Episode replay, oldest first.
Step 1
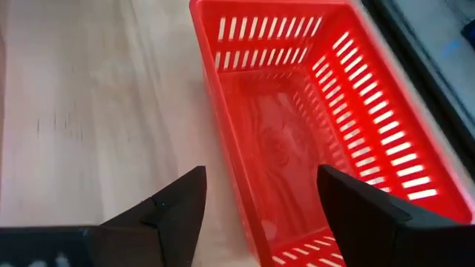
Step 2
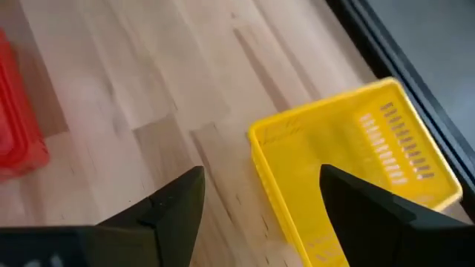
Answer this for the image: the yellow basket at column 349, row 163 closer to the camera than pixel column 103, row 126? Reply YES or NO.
NO
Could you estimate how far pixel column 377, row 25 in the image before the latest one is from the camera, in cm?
Looks like 25.6 cm.
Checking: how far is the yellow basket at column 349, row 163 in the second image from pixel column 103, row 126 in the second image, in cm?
Roughly 23.6 cm.
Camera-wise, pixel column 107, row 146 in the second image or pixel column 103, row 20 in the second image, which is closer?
The closer one is pixel column 107, row 146 in the second image.
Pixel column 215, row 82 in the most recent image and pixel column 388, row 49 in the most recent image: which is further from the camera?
Pixel column 388, row 49 in the most recent image, it's more distant.
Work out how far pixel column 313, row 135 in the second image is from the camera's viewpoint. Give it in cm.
The depth is 24.8 cm.
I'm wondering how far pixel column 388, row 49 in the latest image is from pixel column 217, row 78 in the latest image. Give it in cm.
About 21.5 cm.
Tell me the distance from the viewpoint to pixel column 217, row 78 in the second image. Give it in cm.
24.3 cm from the camera.
